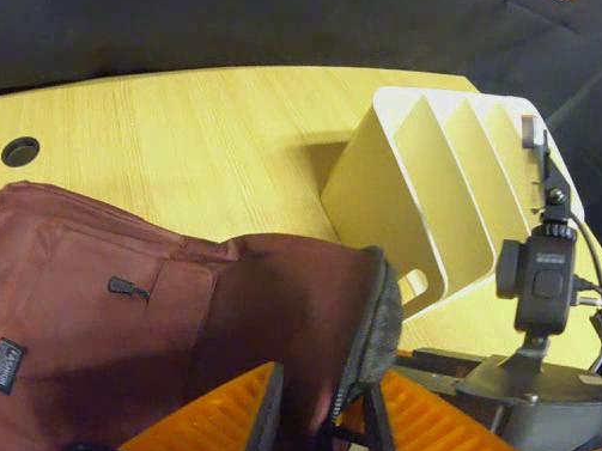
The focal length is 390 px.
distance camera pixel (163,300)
About 28.6 centimeters.
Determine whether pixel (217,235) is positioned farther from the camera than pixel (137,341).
Yes.
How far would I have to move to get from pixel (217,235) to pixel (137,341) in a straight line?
About 17.6 centimeters.
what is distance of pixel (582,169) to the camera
About 104.4 centimeters.
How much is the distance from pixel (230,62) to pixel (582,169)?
About 120.2 centimeters.
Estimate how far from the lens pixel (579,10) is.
About 52.0 centimeters.
